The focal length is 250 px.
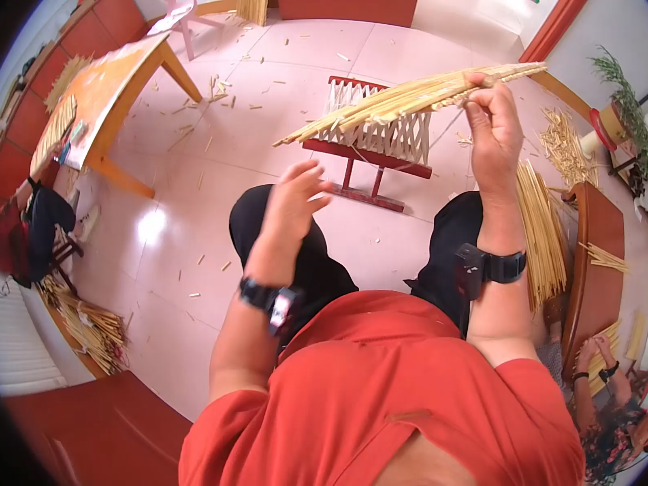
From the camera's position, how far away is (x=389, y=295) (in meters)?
0.439

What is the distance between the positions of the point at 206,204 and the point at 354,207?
0.560 m

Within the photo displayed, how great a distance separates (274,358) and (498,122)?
0.388m

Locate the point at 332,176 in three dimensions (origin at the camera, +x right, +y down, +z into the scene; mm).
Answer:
(28, -244, 896)

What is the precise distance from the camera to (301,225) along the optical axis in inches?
13.78

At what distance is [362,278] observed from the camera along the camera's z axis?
32.03 inches

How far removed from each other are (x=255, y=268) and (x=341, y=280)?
0.248m

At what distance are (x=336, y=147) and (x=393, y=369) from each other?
1.622ft

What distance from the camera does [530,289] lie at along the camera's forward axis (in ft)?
2.327

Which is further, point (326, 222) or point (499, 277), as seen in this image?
point (326, 222)

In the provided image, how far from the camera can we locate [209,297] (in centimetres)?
82.1

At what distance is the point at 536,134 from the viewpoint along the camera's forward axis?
83.4 centimetres

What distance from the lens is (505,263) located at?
235mm

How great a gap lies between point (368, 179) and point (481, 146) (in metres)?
0.674

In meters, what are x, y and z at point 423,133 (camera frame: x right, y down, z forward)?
(0.252, -0.281, 0.558)

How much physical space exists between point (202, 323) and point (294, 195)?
723 mm

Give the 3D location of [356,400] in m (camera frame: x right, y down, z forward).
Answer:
(0.027, 0.149, 0.199)

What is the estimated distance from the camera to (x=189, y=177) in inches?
35.52

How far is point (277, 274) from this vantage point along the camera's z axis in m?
0.331
